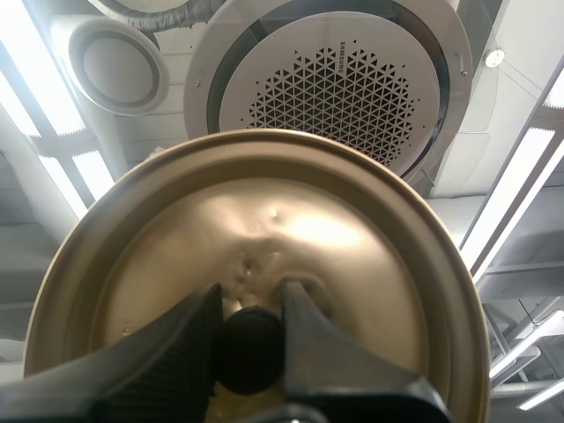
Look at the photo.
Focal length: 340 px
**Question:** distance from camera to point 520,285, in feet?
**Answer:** approx. 8.4 feet

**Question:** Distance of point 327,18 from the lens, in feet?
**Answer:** approx. 3.5 feet

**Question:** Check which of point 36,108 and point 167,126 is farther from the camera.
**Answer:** point 167,126

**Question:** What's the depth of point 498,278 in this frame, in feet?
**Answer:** approx. 8.1 feet

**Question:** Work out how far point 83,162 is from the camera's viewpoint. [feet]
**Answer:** approx. 4.6 feet

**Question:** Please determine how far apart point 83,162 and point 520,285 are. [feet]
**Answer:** approx. 9.7 feet

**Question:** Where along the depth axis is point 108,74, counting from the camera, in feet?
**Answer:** approx. 4.0 feet

